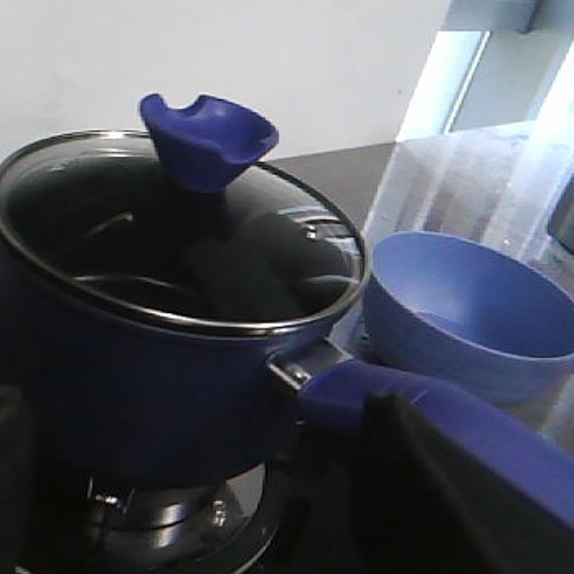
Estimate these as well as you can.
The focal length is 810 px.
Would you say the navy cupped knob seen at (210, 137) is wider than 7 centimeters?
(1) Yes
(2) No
(2) No
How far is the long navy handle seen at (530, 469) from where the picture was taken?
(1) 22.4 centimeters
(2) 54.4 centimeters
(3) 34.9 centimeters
(1) 22.4 centimeters
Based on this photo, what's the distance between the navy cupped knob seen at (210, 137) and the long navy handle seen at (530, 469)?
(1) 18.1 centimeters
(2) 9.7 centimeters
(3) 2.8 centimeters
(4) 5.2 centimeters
(1) 18.1 centimeters
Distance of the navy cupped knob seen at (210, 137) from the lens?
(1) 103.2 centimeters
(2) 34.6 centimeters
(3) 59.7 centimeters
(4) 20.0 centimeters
(2) 34.6 centimeters
